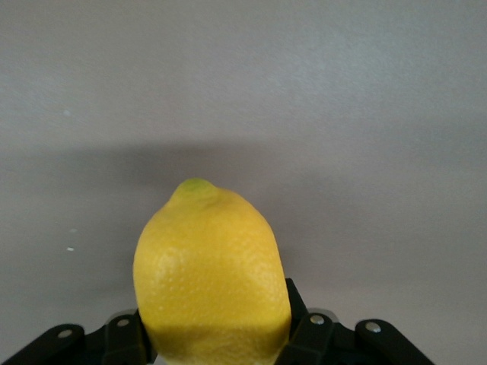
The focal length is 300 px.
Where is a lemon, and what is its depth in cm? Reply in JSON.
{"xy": [210, 281], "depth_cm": 10.2}
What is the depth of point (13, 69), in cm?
19.1
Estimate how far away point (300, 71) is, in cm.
18.7
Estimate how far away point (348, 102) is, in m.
0.19
